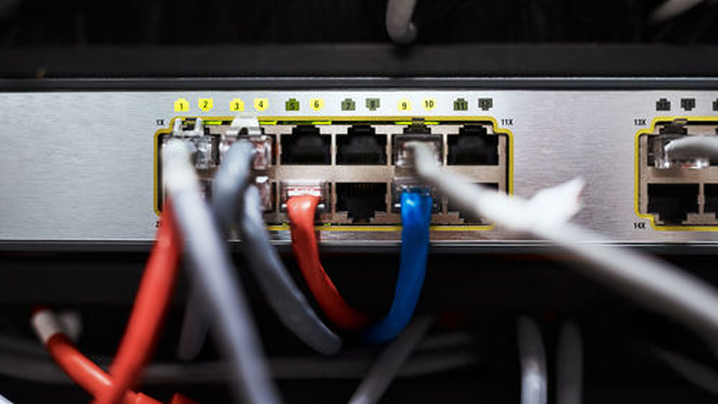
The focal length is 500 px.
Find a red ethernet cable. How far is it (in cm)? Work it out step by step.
Location: (315, 265)
Opposite edges: (290, 197), (345, 328)
Apparent size = sqrt((345 - 290)**2 + (328 - 197)**2) = 142 px
True size ~ 3.3 cm
Distance = focal length * true size / apparent size = 500 * 3.3 / 142 = 11.6 cm
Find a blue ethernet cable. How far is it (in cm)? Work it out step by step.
Location: (407, 266)
Opposite edges: (389, 340), (425, 190)
Apparent size = sqrt((425 - 389)**2 + (340 - 190)**2) = 154 px
True size ~ 3.6 cm
Distance = focal length * true size / apparent size = 500 * 3.6 / 154 = 11.7 cm
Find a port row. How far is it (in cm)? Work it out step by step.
Location: (362, 167)
Opposite edges: (158, 158), (506, 167)
Apparent size = sqrt((506 - 158)**2 + (167 - 158)**2) = 348 px
True size ~ 9.3 cm
Distance = focal length * true size / apparent size = 500 * 9.3 / 348 = 13.4 cm
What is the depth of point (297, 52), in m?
0.133
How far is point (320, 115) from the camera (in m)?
0.131
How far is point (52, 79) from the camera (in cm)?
13.3
